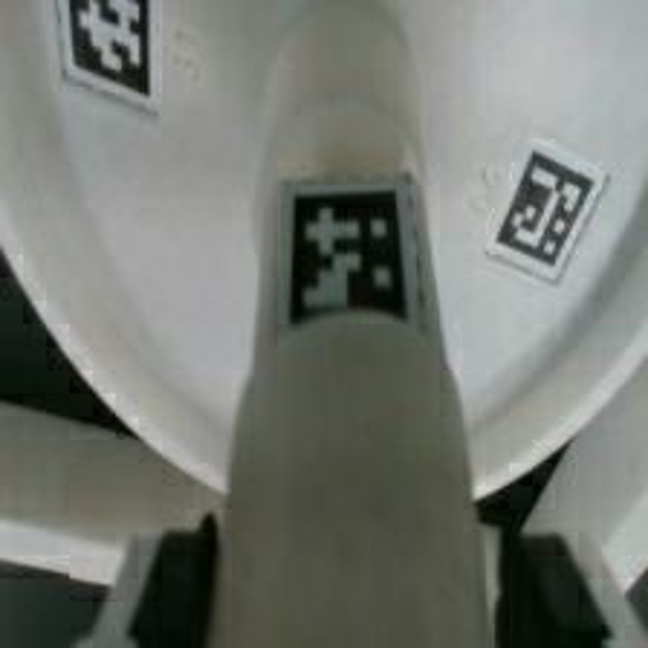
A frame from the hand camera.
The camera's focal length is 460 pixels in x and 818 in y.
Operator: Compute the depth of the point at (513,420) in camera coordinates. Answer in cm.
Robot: around 17.5 cm
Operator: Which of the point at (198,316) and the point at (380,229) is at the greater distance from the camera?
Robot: the point at (198,316)
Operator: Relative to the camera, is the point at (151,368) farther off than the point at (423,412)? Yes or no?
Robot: yes
